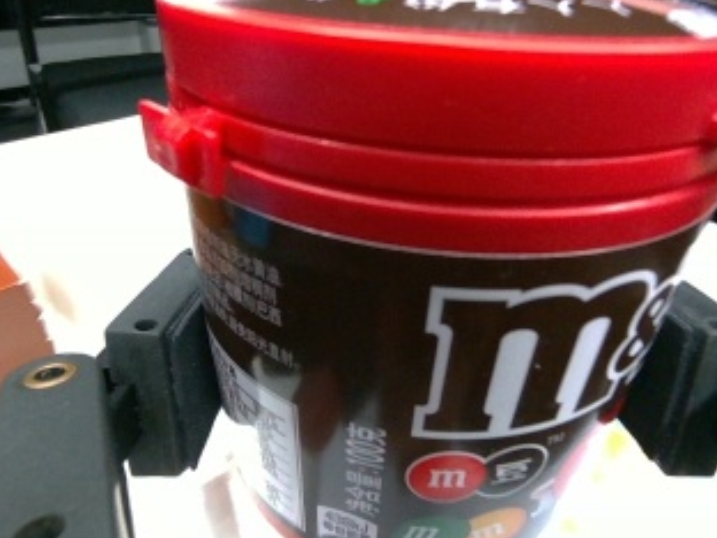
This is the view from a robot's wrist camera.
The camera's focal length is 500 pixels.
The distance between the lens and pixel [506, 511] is 68 mm.
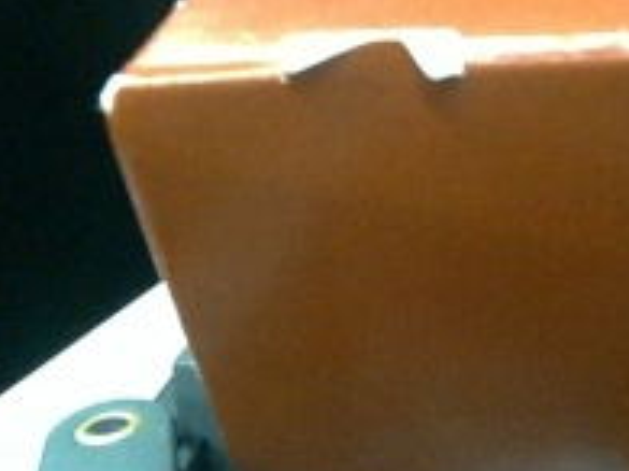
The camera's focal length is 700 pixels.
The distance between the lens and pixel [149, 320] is 456 mm.
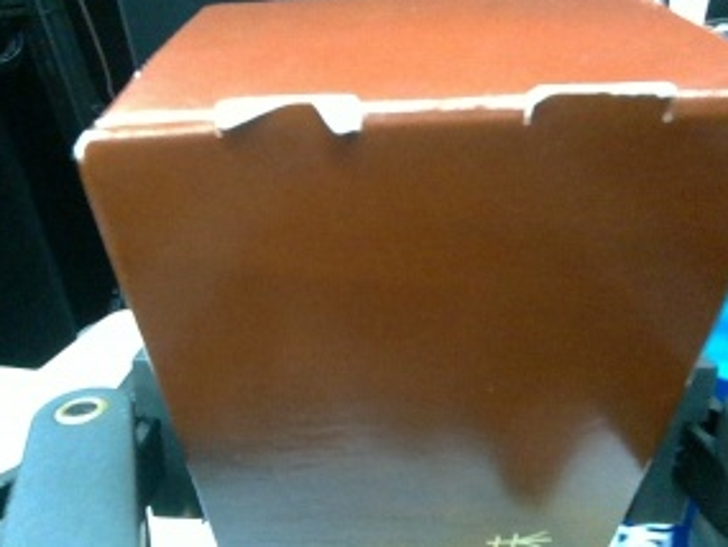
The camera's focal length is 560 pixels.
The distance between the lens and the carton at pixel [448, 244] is 52 mm.
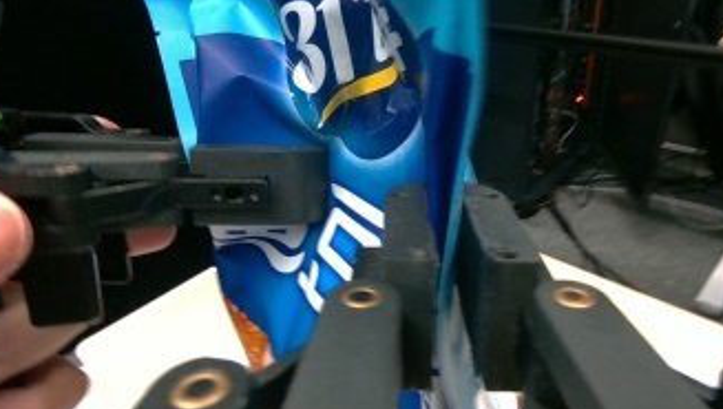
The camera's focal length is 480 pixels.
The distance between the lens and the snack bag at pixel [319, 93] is 144 mm.
